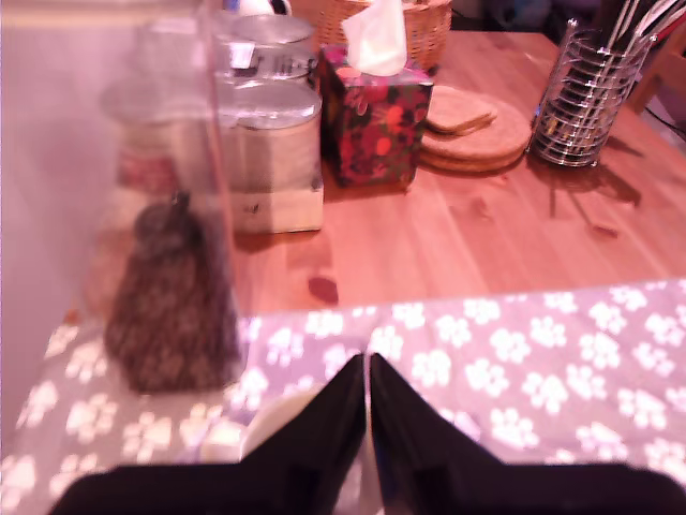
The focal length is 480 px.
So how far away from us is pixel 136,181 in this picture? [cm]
~22.7 cm.
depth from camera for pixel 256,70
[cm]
~49.7 cm.
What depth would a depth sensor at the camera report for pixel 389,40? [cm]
~49.7 cm.
